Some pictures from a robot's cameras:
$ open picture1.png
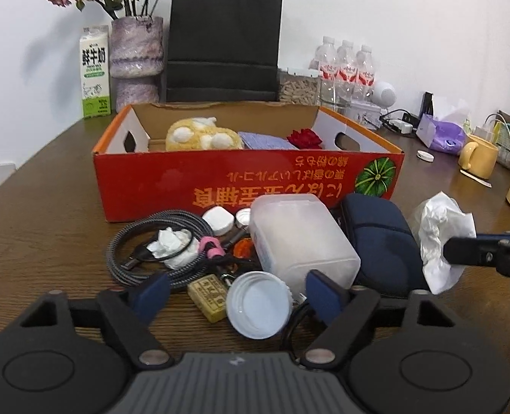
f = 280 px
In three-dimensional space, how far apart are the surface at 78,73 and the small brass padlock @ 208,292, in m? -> 0.762
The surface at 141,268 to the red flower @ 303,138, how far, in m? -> 0.321
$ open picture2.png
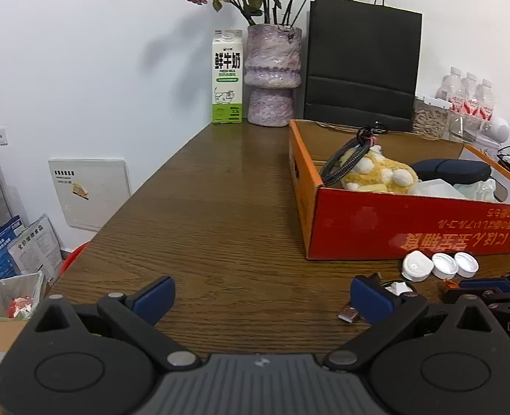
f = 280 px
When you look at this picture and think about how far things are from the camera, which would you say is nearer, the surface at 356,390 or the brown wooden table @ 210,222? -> surface at 356,390
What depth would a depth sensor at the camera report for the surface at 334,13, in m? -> 0.477
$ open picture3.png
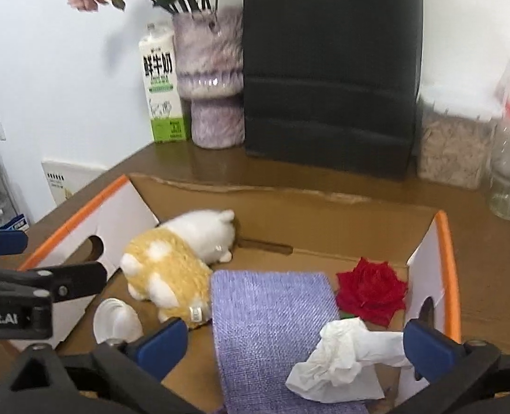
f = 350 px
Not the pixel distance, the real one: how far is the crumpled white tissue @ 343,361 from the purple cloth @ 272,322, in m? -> 0.062
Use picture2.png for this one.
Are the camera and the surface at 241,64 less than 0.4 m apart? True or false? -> False.
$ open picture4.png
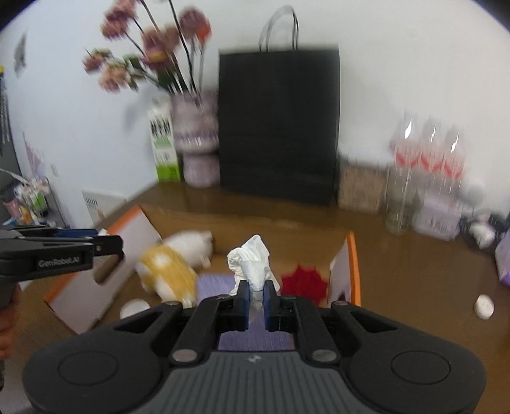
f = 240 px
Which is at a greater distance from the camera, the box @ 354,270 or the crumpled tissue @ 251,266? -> box
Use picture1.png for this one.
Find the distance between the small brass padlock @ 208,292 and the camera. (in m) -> 0.181
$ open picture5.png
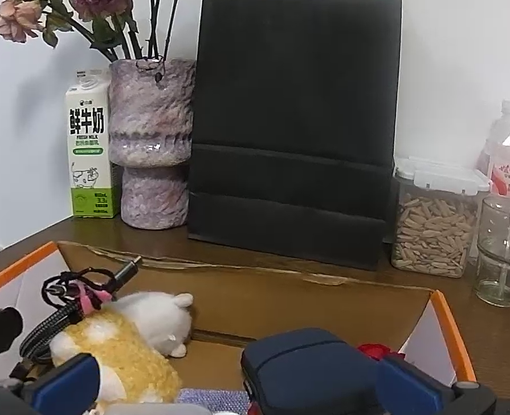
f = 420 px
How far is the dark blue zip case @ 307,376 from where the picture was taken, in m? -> 0.207
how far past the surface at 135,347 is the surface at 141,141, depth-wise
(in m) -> 0.301
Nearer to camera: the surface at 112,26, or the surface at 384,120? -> surface at 384,120
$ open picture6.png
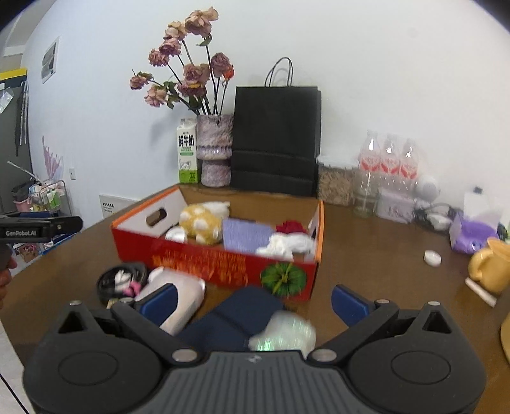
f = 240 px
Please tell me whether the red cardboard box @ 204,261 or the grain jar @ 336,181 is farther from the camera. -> grain jar
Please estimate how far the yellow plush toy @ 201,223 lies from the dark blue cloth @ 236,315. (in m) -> 0.205
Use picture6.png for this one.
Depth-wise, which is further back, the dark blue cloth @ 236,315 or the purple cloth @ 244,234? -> purple cloth
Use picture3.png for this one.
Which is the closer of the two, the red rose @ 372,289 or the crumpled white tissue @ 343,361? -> crumpled white tissue
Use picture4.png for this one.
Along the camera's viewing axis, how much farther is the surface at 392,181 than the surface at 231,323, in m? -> 0.315
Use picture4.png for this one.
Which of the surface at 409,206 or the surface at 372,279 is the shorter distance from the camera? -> surface at 372,279
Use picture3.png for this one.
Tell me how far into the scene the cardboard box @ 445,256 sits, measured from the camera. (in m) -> 0.221
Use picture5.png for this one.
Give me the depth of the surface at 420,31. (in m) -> 0.513
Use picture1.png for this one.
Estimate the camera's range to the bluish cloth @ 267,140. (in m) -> 0.382
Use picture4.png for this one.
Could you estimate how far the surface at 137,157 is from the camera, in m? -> 0.769
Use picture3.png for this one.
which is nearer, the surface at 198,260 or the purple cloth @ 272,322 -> purple cloth @ 272,322
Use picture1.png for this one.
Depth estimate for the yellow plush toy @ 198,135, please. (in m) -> 0.341
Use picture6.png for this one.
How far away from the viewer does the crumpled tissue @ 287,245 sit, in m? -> 0.373
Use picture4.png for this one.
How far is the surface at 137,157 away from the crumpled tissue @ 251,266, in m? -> 0.816
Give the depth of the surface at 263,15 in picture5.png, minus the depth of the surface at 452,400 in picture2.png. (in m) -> 0.442
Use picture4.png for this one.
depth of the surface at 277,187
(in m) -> 0.501
